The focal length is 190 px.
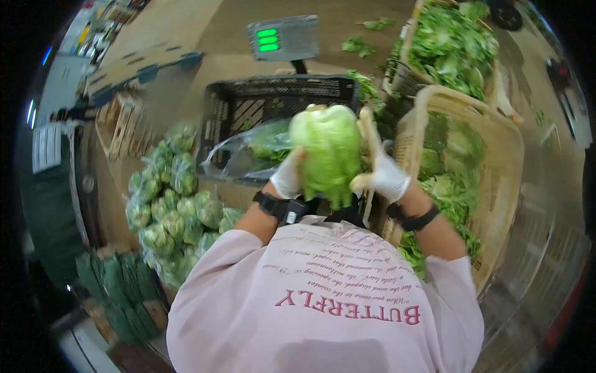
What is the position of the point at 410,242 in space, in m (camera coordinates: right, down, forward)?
(0.315, 0.158, 0.507)

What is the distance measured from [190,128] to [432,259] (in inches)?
70.70

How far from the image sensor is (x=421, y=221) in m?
0.291

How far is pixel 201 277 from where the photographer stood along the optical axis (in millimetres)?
209

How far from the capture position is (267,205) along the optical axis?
366 mm

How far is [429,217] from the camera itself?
28.6 centimetres

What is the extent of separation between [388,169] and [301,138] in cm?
15.3

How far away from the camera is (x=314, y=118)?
281 millimetres

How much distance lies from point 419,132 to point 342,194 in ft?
0.862

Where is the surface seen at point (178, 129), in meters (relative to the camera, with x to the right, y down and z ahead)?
(-1.133, -0.538, 1.329)

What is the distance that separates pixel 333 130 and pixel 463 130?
533 millimetres

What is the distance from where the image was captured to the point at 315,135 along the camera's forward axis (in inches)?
11.09

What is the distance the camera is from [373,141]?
0.981 feet

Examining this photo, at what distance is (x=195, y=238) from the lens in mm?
1303

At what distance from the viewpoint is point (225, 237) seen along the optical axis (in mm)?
331

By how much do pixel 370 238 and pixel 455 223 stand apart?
395 millimetres

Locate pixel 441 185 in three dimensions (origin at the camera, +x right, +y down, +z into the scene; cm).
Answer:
(43.7, -1.8, 50.7)

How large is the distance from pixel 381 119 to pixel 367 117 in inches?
38.06
